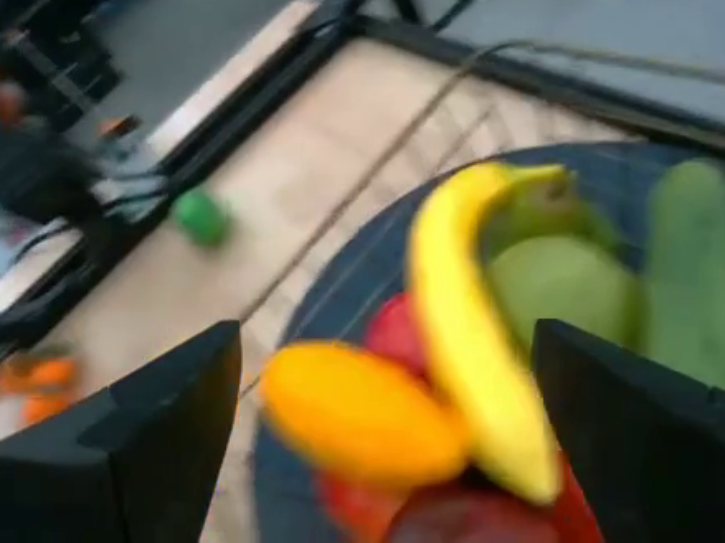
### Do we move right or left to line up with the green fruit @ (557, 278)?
Right for the green fruit @ (557, 278).

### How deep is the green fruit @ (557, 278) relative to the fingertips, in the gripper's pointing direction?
4 inches along the approach axis.

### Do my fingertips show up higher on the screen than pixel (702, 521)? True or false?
True.

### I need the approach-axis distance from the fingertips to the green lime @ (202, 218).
15 inches ahead.

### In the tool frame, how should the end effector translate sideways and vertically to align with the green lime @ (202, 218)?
It's 5 inches to the left and 4 inches down in the gripper's frame.

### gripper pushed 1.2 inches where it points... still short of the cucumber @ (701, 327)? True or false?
True

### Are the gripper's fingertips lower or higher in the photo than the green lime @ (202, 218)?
In the photo, the gripper's fingertips appear lower than the green lime @ (202, 218).

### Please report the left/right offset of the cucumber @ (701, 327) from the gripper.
Something like 5 inches to the right.

